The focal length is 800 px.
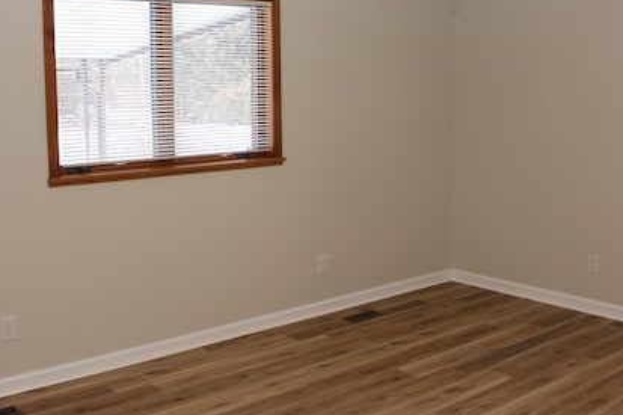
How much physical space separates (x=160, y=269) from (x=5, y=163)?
3.49ft

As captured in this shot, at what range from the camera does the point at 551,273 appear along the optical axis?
18.5 feet

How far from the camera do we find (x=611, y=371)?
4360 millimetres

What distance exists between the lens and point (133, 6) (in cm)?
437

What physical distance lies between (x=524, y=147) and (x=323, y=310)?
1.85 meters

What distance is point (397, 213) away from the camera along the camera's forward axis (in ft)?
19.2

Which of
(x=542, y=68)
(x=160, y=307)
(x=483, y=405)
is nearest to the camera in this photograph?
(x=483, y=405)

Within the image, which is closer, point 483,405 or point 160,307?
point 483,405

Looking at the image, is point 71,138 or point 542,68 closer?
point 71,138

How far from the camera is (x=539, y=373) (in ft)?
14.3

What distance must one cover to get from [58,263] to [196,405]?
3.46ft

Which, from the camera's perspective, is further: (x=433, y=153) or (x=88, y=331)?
(x=433, y=153)

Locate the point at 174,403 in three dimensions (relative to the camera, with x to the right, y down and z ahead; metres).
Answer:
(-0.68, 0.97, 4.02)

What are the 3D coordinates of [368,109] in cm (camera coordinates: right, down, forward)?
(40, -68, 554)

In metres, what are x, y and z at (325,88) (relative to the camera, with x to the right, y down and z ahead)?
(0.09, -0.79, 5.27)

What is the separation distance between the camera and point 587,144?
17.5 feet

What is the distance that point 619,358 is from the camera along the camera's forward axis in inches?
179

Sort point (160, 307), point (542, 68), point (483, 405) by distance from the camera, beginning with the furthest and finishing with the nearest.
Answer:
point (542, 68) > point (160, 307) > point (483, 405)

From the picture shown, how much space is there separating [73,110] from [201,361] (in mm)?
1554

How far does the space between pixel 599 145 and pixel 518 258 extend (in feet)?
3.46

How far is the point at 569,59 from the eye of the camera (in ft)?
17.6

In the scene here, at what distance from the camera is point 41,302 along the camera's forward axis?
4220 mm

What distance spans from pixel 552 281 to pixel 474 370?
1.53 metres
